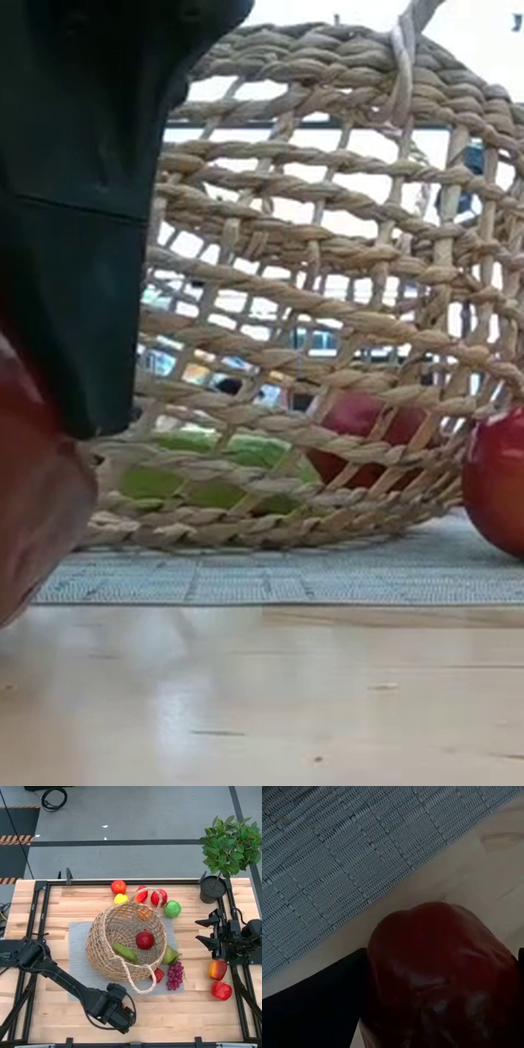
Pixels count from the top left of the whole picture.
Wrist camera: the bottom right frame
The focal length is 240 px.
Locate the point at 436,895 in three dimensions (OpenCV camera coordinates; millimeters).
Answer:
(26, -12, 135)

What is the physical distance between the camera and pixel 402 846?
0.424ft

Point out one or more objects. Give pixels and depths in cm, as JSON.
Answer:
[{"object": "grey mat", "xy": [286, 880], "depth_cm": 13.0}]

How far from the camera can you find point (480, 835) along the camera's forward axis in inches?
5.14

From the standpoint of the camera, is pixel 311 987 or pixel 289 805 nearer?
pixel 311 987

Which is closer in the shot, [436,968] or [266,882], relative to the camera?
[436,968]

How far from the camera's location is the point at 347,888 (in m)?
0.132

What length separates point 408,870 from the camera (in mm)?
132

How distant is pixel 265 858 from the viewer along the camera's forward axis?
12.7cm

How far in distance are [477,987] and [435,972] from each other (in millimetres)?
14

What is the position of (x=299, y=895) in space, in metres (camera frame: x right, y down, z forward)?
(-0.048, -0.011, 0.131)

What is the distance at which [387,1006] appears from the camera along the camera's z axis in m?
0.081

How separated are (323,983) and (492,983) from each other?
0.053m

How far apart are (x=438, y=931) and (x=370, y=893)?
5.8cm

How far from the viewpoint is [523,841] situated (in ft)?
0.436

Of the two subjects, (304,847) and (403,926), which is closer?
(403,926)

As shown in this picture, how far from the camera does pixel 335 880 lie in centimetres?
13.1

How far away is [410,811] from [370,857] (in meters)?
0.033
